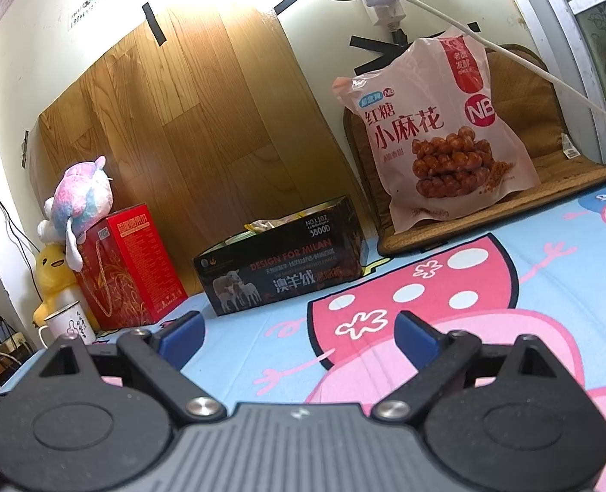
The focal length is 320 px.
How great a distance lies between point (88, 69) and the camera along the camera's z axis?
1.612 ft

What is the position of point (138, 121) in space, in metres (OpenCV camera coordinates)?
(-0.306, -0.231, 0.508)

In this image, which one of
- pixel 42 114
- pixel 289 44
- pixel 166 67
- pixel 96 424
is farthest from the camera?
pixel 42 114

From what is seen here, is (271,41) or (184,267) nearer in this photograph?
(271,41)

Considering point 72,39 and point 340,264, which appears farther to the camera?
point 72,39

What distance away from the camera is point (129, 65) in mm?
476

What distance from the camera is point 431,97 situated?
34.3 cm

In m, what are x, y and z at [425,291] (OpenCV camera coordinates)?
(0.100, 0.037, 0.247)

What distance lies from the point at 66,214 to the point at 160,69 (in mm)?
305

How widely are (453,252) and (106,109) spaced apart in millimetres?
649

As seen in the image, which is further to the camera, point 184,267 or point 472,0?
point 184,267

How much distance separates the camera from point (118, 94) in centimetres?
50.0

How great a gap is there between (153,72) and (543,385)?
0.631 m

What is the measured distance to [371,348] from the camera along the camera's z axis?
20.9 centimetres

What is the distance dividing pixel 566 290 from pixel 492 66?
0.386 meters

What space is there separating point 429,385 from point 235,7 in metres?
0.569

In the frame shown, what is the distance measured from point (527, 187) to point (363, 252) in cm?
23.4

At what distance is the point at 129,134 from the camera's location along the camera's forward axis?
0.522 meters

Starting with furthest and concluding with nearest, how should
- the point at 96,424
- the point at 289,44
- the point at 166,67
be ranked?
the point at 166,67 > the point at 289,44 > the point at 96,424

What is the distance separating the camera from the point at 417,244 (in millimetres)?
339

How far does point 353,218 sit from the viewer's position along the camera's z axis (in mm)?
390

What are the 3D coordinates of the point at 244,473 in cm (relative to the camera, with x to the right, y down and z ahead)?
(-0.9, 3.5, 4.0)

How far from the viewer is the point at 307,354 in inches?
9.27
